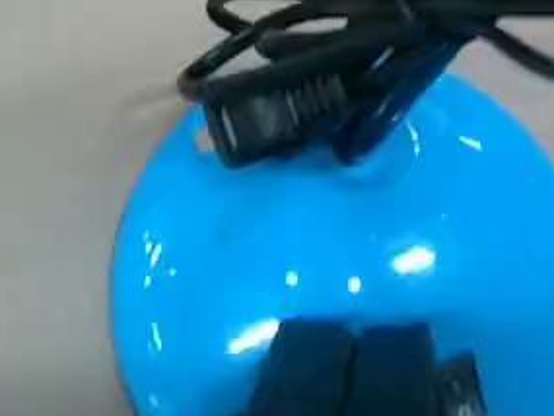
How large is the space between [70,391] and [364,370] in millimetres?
104

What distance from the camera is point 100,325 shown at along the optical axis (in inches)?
8.23

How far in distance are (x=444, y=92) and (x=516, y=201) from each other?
4.0 centimetres

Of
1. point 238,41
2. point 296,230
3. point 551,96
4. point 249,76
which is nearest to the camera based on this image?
point 249,76

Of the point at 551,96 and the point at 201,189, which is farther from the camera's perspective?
the point at 551,96

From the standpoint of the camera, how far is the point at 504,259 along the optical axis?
0.220 metres

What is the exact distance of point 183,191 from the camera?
20.8cm

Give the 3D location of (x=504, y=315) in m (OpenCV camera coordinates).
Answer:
(0.066, 0.032, 0.216)

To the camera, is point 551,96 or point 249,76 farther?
point 551,96

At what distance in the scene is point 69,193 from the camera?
216 mm

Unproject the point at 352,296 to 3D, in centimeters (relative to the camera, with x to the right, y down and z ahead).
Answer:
(2.2, 2.4, 21.3)

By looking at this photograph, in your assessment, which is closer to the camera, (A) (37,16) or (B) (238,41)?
(B) (238,41)

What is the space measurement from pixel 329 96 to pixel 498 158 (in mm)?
91

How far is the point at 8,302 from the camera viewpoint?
20.7cm

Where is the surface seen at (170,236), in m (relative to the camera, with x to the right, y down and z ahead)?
(-0.027, 0.007, 0.207)

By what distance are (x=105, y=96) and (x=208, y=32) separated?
37 mm

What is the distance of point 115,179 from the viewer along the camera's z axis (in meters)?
0.219

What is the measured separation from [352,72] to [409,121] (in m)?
0.068

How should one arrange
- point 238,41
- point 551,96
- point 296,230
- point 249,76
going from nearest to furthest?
point 249,76
point 238,41
point 296,230
point 551,96

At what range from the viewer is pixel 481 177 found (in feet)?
0.736

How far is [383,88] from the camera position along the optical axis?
154 millimetres

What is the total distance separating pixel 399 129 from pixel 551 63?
0.386 feet

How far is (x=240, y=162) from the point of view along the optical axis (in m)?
0.177
